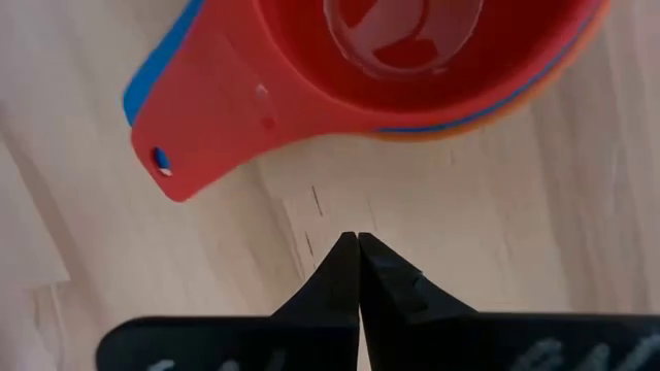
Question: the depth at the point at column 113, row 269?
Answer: 0.184 meters

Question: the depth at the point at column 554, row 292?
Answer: 0.137 meters

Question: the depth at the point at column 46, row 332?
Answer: 0.207 meters

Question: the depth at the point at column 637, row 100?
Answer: 0.116 meters

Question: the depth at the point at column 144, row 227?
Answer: 0.173 meters

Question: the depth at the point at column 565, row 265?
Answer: 0.133 meters

